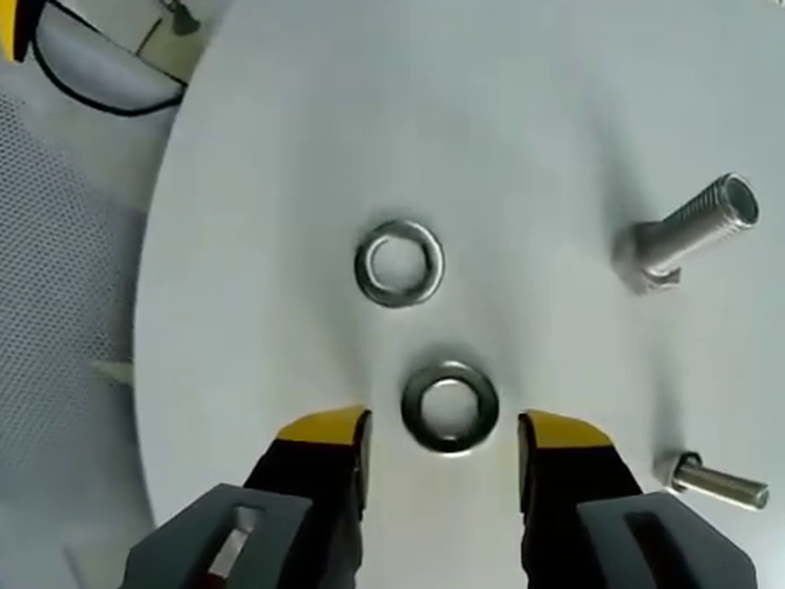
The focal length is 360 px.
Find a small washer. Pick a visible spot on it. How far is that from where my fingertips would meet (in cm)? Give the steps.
Where the fingertips would meet: at (440, 420), depth ≈ 12.5 cm
Small washer: at (409, 232), depth ≈ 14.4 cm
Ahead = object depth - fingertip depth = 14.4 - 12.5 = 1.9 cm
Right of the fingertips ≈ -1.2 cm
Down from the fingertips ≈ -7.1 cm
Total distance = √(ahead² + right² + down²) = √(1.9² + (-1.2)² + (-7.1)²) = 7.4 cm
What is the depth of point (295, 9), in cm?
19.8
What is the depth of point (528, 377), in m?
0.128
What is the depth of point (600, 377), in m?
0.126
